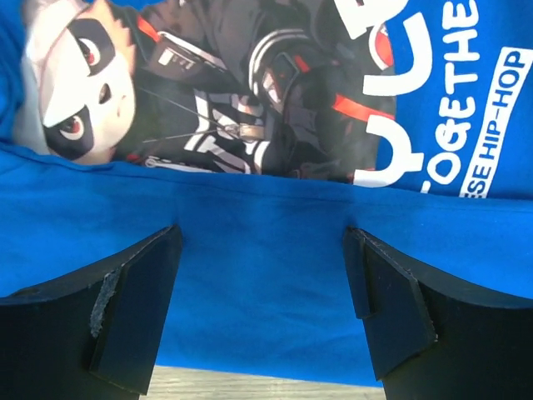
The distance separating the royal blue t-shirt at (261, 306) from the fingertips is 3 centimetres.
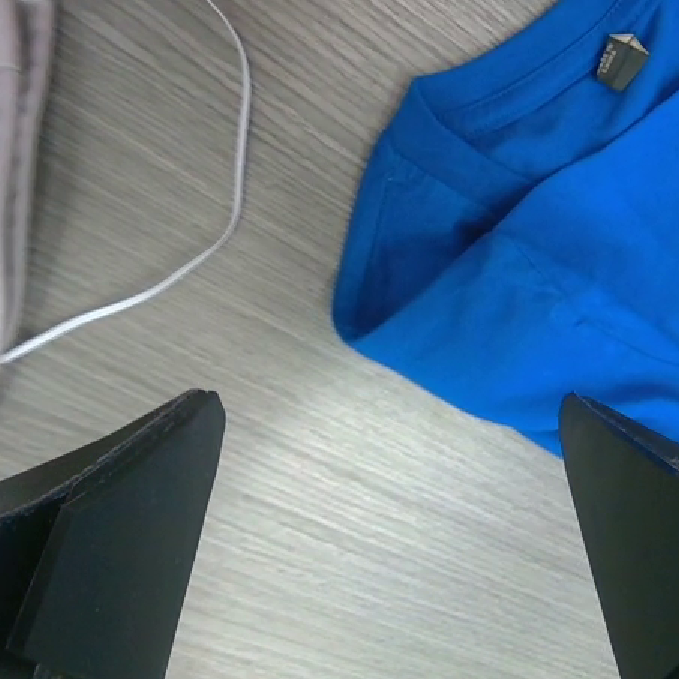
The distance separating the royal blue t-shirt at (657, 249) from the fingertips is 14 centimetres.
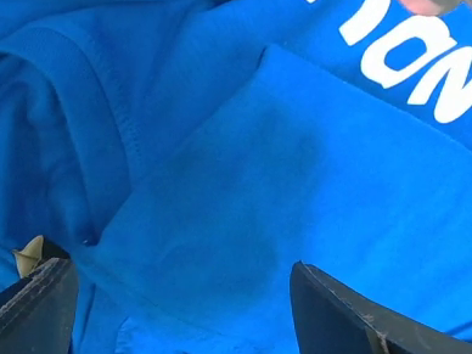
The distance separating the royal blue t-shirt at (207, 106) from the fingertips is 5 centimetres.
